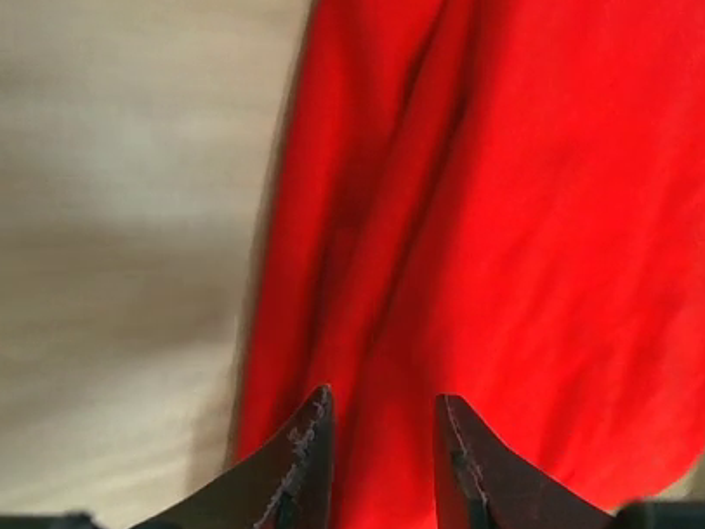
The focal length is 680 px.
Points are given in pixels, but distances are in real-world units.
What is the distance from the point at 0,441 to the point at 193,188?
6.2cm

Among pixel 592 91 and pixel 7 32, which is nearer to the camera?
pixel 7 32

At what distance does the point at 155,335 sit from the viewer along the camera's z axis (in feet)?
0.486

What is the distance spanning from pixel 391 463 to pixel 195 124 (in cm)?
9.6

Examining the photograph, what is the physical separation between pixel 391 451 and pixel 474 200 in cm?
6.9

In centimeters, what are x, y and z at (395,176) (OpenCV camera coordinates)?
(1.0, -2.1, 16.5)

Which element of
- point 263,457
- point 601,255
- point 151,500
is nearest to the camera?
point 263,457

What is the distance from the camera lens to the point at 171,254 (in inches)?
5.71

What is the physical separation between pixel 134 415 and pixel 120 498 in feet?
0.068

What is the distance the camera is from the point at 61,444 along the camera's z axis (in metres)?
0.141

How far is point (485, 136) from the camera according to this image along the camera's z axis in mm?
171

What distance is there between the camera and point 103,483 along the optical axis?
0.150 metres

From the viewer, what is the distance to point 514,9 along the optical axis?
16.6 cm

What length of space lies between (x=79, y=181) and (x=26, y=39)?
0.081 ft

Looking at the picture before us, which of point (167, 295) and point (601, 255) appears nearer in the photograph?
point (167, 295)

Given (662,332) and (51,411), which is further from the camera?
(662,332)

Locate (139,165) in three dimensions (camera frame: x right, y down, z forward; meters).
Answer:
(-0.040, -0.019, 0.135)

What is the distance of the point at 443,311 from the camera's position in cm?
17.6

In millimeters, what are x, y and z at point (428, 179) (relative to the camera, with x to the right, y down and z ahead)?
(19, -21, 169)

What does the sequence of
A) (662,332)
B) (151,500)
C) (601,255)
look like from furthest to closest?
1. (662,332)
2. (601,255)
3. (151,500)

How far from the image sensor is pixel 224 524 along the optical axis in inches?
3.00

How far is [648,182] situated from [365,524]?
0.165m

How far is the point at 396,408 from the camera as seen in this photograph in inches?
6.88
